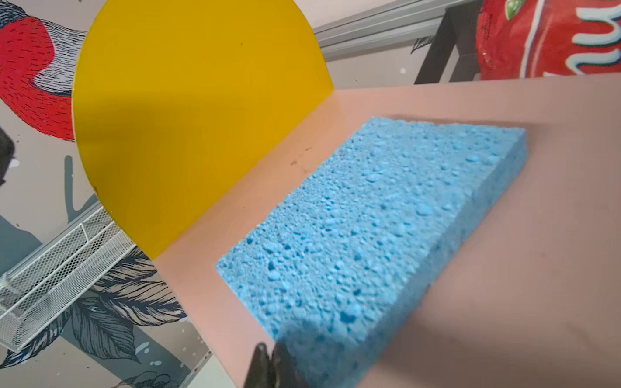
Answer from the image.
> How far is pixel (39, 203) from me, looking through this camera in millimeters? Number only.
410
> Checking: how far is pixel (268, 82) from my camera right now in millimeters? Number only.
222
> Tell me the distance between the camera and pixel (27, 380). I need it in millimeters. Number only.
432
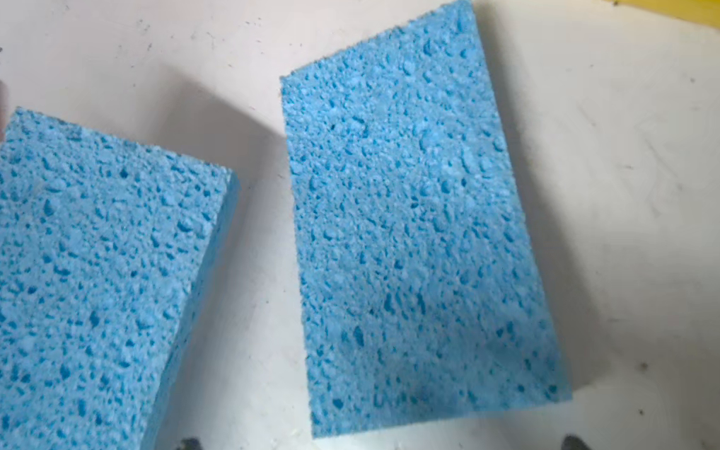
> How far is pixel (80, 18) from me, looking through this camera in millimeters? Number only.
277
> Checking: how far is pixel (638, 250) from my camera right now in millimeters? Number only.
132
> Tell me the distance between the camera and pixel (382, 39). I need it in millimeters. Number only.
165
